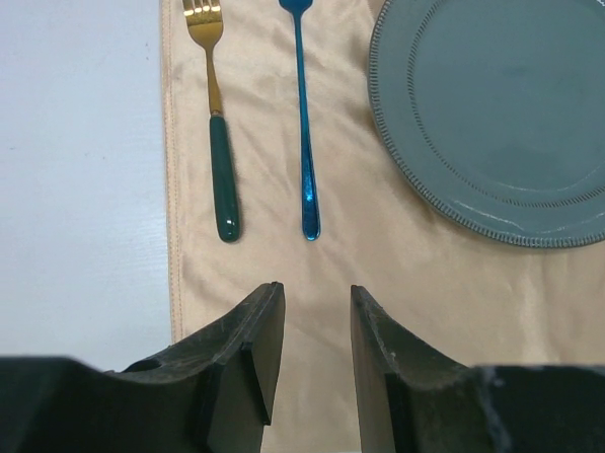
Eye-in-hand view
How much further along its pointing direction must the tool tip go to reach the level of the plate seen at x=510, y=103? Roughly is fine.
16cm
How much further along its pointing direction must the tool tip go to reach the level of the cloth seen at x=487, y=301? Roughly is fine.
5cm
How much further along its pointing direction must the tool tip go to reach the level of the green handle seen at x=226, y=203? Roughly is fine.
9cm
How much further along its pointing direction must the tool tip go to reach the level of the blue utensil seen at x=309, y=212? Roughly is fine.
10cm
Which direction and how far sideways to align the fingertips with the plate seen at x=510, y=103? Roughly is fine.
right: 12cm
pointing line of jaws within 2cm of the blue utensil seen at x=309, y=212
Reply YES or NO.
NO
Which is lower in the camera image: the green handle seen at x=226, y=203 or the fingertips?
the fingertips
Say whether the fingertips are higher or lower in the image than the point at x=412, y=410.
higher
